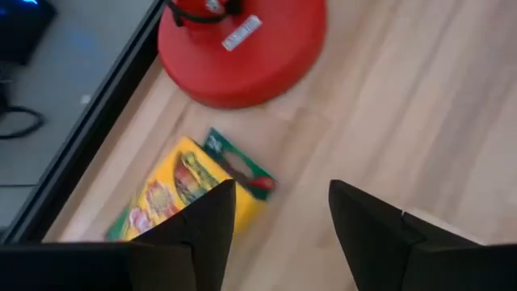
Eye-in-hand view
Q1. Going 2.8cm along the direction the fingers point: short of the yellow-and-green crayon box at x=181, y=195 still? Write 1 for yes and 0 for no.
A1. 1

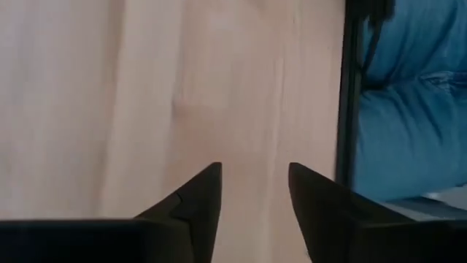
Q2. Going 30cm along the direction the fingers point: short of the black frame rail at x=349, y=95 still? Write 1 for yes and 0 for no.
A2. 0

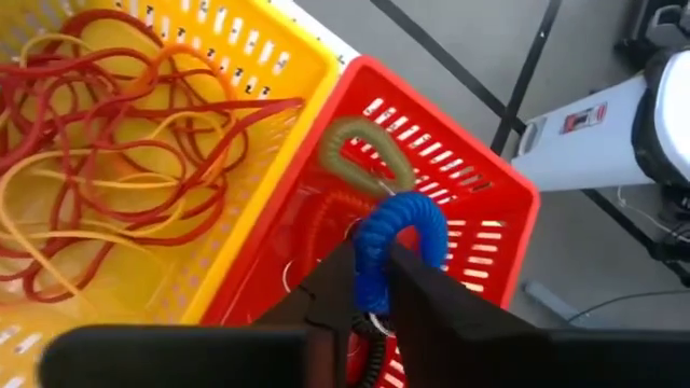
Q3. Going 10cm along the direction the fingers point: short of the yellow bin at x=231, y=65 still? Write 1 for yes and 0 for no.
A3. 0

